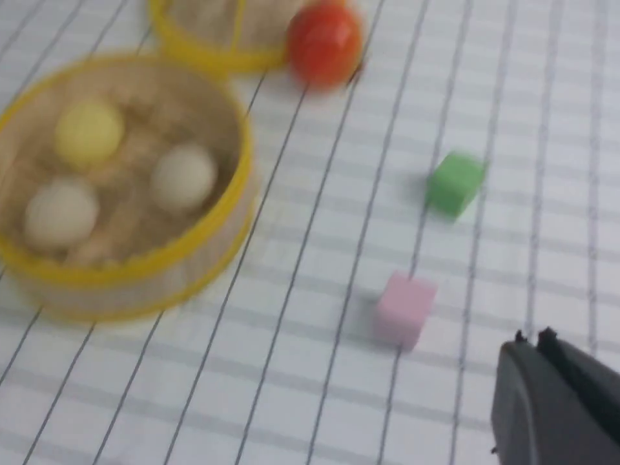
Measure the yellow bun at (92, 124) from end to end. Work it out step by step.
True size ≈ 6.6 cm
Endpoints: (72, 166), (104, 101)
Size in the image = √((104 − 72)² + (166 − 101)²) = 72 px
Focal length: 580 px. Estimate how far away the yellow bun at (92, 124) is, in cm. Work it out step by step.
Depth = focal length × true size ÷ size in the image = 580 × 6.6 ÷ 72 = 53.2 cm
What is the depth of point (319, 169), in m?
0.575
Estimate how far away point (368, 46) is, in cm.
68.1
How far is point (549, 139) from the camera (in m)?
0.591
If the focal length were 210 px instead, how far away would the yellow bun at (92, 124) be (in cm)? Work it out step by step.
Depth = focal length × true size ÷ size in the image = 210 × 6.6 ÷ 72 = 19.2 cm
